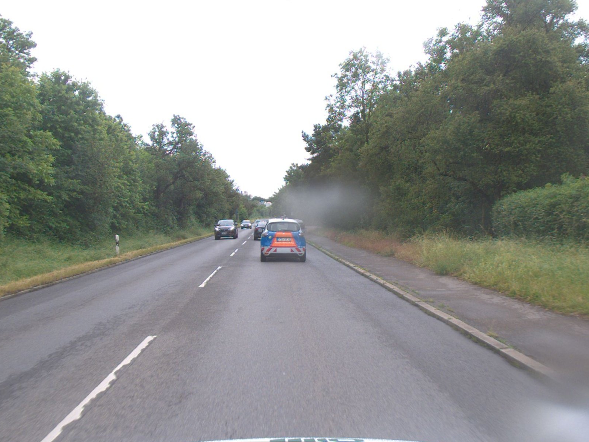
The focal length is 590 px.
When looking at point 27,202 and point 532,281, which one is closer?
point 532,281

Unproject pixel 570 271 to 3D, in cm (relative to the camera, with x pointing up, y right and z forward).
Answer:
(-93, 537, 1163)

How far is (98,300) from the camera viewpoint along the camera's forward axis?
12138mm

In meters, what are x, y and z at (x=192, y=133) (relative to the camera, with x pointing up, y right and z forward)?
(7.60, -9.30, 54.05)

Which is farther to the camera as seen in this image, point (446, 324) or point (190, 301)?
point (190, 301)

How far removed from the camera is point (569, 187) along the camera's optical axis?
655 inches

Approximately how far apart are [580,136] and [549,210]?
6649 mm

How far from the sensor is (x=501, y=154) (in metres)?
24.1

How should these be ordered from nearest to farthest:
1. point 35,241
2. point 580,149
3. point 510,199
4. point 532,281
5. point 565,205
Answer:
point 532,281, point 565,205, point 510,199, point 580,149, point 35,241

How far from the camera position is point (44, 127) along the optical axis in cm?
3021

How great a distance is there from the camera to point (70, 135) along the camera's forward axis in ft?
102

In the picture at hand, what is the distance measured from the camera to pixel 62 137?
105 ft

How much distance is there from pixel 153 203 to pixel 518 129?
115 ft

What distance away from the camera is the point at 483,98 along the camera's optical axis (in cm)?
2236

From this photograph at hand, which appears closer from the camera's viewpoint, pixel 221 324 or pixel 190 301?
pixel 221 324

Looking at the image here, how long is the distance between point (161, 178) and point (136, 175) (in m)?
9.27

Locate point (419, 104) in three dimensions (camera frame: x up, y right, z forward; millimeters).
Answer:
(4392, 4955, 23557)

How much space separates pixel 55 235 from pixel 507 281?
76.3ft

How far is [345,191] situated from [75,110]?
2597 centimetres

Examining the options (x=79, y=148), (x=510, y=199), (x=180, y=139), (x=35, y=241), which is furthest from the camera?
(x=180, y=139)

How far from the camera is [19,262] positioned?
786 inches

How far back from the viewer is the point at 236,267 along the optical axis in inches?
753

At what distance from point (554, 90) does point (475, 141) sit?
10.3ft
